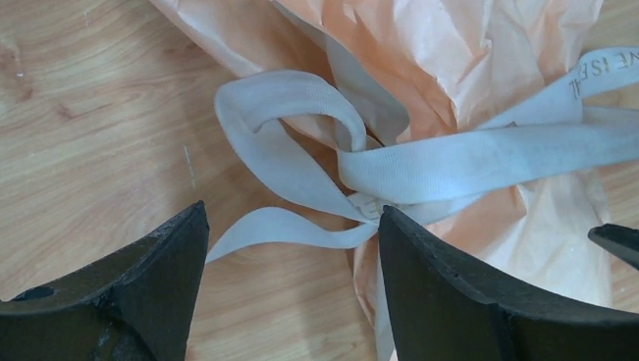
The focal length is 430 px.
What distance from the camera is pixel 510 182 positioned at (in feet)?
0.581

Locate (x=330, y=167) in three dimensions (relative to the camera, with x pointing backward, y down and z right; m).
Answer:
(-0.201, -0.006, 0.005)

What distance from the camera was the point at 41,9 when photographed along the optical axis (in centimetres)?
19.3

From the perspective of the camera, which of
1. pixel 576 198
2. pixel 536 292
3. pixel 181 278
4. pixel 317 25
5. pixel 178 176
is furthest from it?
pixel 178 176

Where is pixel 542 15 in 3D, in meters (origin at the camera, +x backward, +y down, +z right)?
(-0.200, -0.078, 0.104)

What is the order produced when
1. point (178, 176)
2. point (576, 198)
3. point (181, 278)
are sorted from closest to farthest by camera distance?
point (181, 278), point (576, 198), point (178, 176)

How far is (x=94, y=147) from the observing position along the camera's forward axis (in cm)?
20.7

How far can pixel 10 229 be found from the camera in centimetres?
20.2

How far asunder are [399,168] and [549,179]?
0.231 feet

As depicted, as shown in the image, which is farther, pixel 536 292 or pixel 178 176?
pixel 178 176

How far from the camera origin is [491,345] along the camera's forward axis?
0.224 ft

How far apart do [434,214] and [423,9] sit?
0.081m

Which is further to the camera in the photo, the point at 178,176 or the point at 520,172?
the point at 178,176

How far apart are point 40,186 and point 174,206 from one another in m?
0.065

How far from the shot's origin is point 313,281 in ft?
0.800

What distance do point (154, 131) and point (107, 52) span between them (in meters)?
0.045

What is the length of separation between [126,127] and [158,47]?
4.4 centimetres

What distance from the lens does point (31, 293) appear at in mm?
73

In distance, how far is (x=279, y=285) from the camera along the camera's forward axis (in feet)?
0.785

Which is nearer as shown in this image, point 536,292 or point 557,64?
point 536,292

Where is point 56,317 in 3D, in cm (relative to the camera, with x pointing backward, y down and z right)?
(-5.4, 1.8, -3.4)

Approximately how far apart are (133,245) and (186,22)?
9.2 centimetres

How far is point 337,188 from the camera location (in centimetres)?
17.9
